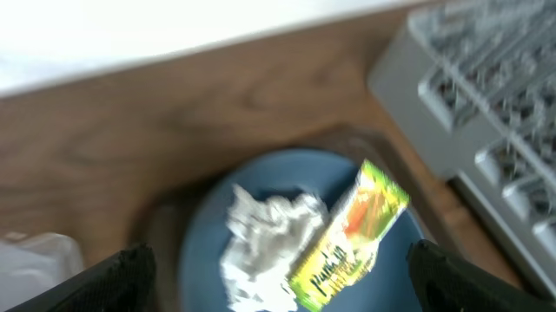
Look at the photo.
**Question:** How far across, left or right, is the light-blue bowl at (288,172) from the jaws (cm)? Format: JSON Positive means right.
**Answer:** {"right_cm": 0.9}

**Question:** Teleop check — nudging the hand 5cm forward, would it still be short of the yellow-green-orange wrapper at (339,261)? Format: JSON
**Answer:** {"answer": true}

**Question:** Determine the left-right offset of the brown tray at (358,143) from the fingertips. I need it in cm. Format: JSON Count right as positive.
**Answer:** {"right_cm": 9.6}

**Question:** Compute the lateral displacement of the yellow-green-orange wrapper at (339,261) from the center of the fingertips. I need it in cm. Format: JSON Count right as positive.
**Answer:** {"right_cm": 5.2}

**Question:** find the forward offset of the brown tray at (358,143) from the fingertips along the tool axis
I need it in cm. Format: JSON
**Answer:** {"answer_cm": 24.8}

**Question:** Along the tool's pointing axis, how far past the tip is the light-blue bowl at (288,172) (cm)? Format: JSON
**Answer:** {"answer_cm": 16.8}

